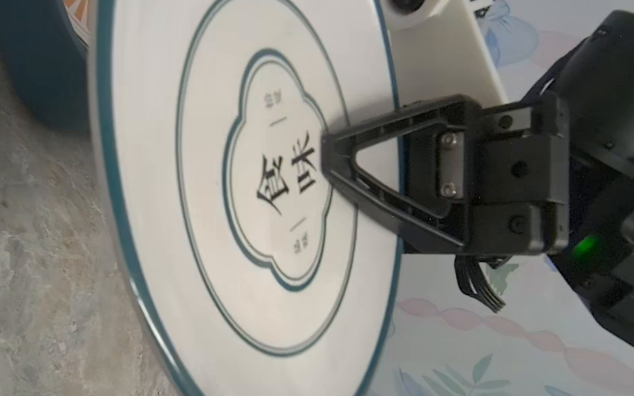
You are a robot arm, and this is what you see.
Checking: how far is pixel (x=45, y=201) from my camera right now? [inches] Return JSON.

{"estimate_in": 10.8}

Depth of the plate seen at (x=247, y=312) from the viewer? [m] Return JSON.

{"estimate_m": 0.143}

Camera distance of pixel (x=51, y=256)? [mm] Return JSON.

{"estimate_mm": 262}

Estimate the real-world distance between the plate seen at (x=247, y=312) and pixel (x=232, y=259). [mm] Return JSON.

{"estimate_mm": 17}

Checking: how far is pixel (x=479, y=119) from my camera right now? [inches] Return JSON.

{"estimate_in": 9.5}

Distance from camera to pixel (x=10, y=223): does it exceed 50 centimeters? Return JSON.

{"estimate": false}

